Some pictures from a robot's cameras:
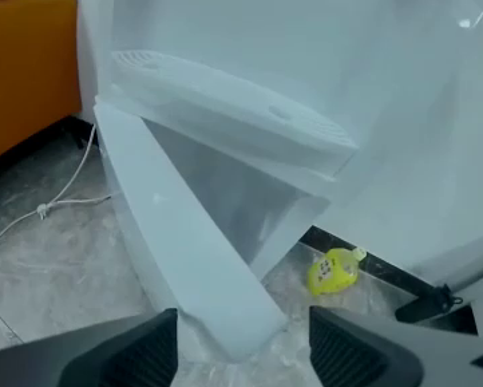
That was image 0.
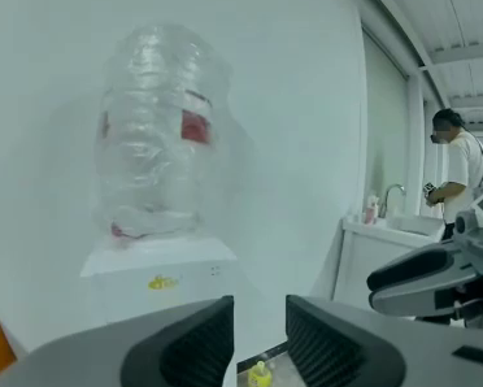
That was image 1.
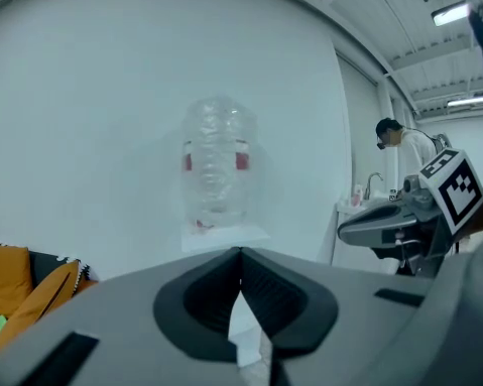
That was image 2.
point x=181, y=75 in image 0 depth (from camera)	14.1cm
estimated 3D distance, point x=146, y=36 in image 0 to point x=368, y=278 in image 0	85.5cm
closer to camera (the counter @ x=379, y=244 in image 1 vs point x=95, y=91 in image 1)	point x=95, y=91 in image 1
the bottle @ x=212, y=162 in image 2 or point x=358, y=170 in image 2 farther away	point x=358, y=170 in image 2
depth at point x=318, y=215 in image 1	93.0cm
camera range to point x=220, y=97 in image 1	46.8cm
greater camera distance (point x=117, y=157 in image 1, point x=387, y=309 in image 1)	point x=117, y=157 in image 1
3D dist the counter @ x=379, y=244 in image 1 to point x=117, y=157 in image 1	112.4cm
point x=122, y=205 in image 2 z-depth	57.5cm
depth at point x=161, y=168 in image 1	35.5cm
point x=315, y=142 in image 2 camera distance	96.2cm
